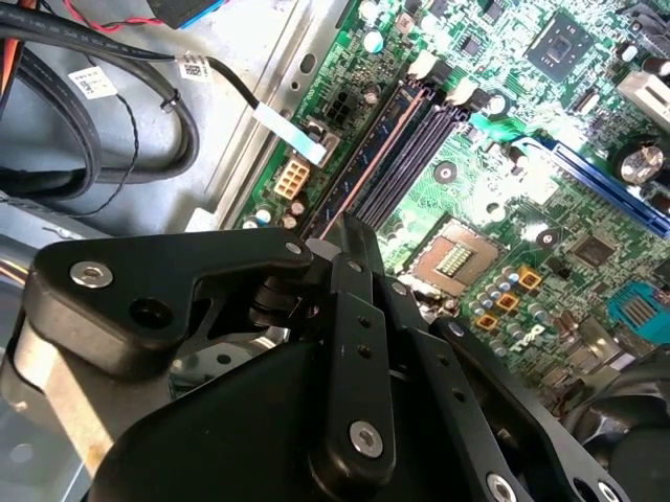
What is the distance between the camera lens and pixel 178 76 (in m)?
0.20

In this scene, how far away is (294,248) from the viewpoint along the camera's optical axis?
11.2cm

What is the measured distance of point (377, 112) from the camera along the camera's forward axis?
0.625ft

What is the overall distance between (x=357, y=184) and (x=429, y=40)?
7.3 cm

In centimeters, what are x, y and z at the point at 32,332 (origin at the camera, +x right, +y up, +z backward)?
(-4.8, -1.3, -6.6)

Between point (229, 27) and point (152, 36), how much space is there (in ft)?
0.12

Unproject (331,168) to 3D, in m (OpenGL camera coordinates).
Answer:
(-0.001, 0.041, -0.206)

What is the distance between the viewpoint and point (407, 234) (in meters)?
0.23

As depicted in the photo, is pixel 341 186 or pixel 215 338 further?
pixel 341 186

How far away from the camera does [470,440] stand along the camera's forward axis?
7.0 centimetres

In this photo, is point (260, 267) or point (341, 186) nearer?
point (260, 267)

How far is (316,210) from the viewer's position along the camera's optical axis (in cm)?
20.8

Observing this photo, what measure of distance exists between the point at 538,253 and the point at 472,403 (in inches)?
7.28

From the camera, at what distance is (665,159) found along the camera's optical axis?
0.21 meters

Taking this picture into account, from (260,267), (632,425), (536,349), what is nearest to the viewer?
(260,267)

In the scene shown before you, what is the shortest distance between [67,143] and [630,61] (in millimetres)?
276

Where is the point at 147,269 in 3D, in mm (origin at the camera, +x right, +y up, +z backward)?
(-35, -4, -77)

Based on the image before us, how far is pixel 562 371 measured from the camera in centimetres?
28.2

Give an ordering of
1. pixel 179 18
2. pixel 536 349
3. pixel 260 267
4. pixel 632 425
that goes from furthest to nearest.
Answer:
pixel 536 349
pixel 632 425
pixel 179 18
pixel 260 267

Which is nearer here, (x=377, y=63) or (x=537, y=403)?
(x=537, y=403)

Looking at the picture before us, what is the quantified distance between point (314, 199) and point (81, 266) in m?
0.15

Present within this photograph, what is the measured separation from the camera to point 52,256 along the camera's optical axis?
6.8cm

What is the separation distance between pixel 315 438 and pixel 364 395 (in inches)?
0.45
